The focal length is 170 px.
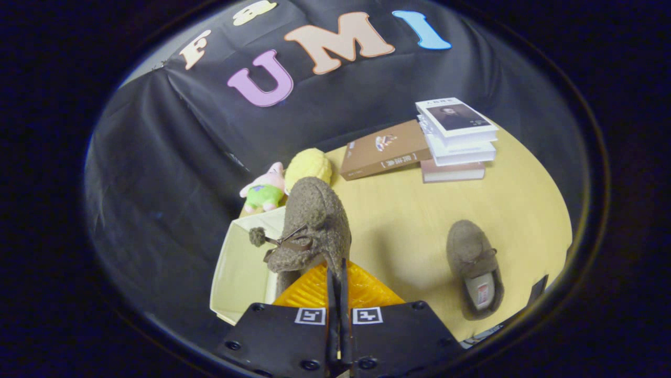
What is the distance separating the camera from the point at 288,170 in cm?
53.7

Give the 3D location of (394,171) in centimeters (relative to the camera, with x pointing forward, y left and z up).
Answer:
(46.8, -15.5, 7.7)

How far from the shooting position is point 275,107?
0.691 m

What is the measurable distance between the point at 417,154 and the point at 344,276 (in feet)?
1.285

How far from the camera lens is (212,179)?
716 millimetres

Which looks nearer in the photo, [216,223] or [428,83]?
[428,83]

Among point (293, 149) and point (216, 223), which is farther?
point (293, 149)

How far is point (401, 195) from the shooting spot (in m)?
0.415

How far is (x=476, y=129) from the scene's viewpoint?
0.293m

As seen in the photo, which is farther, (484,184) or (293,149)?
(293,149)

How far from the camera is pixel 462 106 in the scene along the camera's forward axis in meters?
0.378

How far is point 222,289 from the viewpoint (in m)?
0.249

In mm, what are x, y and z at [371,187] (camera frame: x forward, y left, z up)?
(473, -89, 26)

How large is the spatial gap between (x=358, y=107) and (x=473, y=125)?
1.665 ft

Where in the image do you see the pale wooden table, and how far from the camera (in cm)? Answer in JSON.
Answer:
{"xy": [409, 210], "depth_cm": 38.1}

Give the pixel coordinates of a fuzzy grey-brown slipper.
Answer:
[314,220]

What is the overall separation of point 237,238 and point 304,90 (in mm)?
710

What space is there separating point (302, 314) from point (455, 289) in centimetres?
31.6

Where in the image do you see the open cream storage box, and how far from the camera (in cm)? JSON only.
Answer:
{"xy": [238, 268], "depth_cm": 32.0}

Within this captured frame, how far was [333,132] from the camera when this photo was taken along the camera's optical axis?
0.788 m
